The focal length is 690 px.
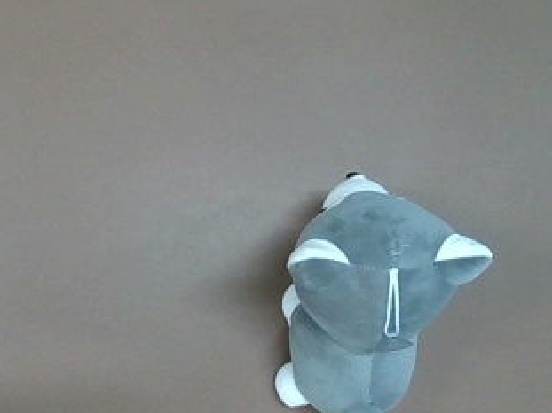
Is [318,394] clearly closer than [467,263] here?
No

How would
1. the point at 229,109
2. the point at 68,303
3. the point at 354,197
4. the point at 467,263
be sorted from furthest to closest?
1. the point at 229,109
2. the point at 68,303
3. the point at 354,197
4. the point at 467,263

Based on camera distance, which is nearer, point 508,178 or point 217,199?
point 217,199

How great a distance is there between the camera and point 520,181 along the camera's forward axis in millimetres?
667

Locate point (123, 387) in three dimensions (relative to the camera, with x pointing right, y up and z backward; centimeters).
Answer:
(-13.5, -16.1, -58.8)

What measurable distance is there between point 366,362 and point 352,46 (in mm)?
292

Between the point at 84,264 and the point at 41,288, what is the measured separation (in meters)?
0.043

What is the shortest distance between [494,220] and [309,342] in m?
0.223

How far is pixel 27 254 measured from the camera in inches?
23.10

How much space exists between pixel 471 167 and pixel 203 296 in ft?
0.883

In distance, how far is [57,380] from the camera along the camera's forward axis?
579mm

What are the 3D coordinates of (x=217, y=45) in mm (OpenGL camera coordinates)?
(-54, 145, -636)

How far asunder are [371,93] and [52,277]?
33.2cm

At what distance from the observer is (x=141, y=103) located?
61.9 cm

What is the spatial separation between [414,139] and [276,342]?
0.223 metres

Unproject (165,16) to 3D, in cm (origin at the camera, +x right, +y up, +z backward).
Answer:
(-10.1, 17.1, -63.1)

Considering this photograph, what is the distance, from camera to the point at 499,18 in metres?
0.681

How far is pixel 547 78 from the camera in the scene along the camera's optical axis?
0.682 metres

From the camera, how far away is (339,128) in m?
0.646

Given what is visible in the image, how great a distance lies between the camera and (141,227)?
1.989 feet

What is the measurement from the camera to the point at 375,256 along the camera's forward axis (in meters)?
0.482

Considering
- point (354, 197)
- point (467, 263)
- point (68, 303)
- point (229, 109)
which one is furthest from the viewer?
point (229, 109)

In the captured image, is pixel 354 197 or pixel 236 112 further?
pixel 236 112
